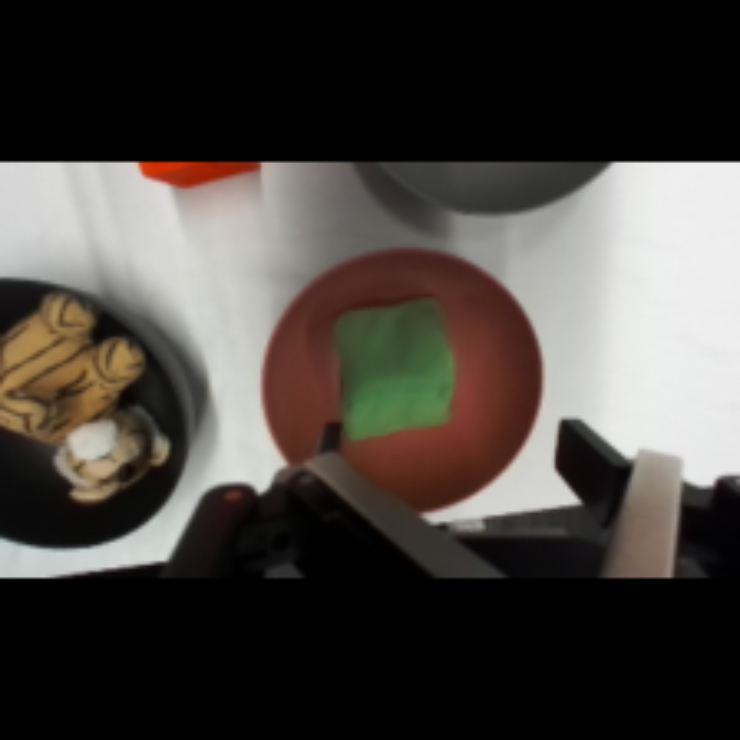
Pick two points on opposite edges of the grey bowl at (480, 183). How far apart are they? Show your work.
Physical size ≈ 9.7 cm
Edges: (404, 188), (583, 188)
Size in pixels = 583 - 404 = 179 px
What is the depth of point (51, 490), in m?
0.293
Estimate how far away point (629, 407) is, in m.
0.325
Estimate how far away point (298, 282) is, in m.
0.286
